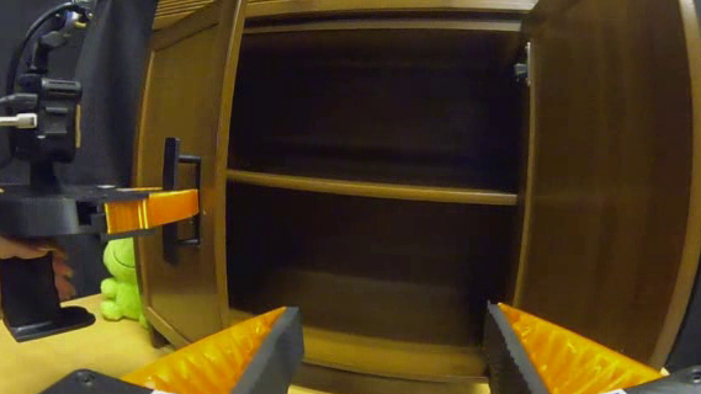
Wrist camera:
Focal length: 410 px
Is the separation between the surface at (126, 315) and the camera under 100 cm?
Yes
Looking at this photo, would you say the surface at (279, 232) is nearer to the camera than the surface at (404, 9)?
No
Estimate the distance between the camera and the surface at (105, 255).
Approximately 64.0 cm
